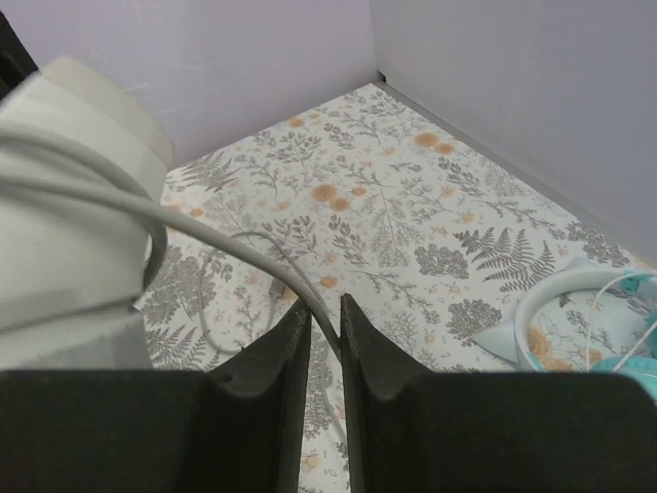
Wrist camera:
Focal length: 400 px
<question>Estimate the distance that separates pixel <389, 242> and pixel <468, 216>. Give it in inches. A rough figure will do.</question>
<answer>5in</answer>
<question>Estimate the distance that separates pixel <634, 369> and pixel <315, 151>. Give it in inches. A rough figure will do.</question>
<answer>22in</answer>
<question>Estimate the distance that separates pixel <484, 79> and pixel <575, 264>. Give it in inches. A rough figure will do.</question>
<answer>12in</answer>
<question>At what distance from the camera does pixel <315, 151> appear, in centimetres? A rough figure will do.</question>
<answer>71cm</answer>
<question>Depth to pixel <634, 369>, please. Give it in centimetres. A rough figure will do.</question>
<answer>32cm</answer>
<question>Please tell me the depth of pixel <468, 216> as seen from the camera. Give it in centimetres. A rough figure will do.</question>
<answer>55cm</answer>
